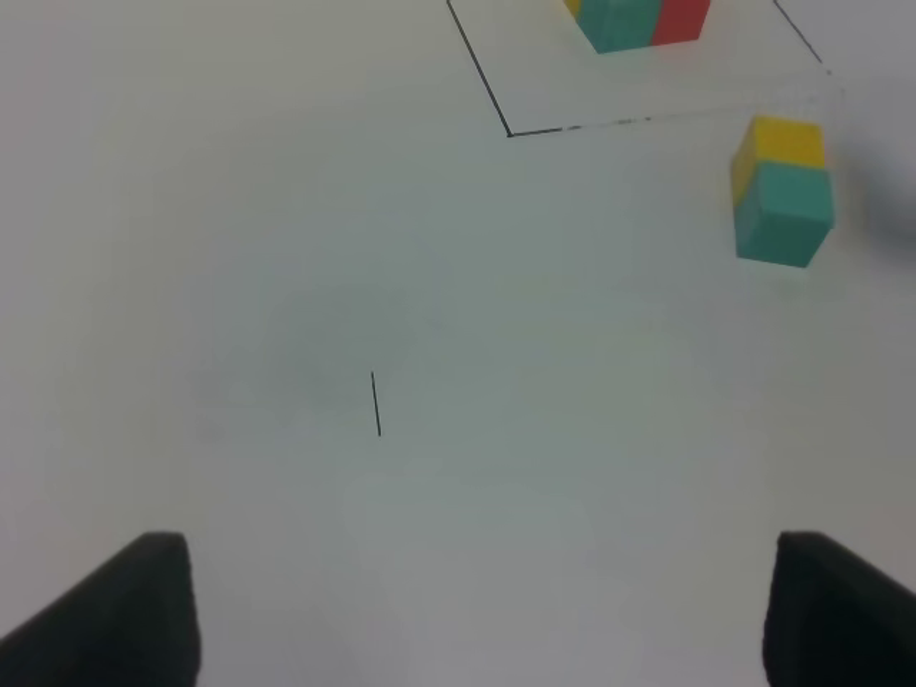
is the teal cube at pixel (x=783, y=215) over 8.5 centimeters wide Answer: no
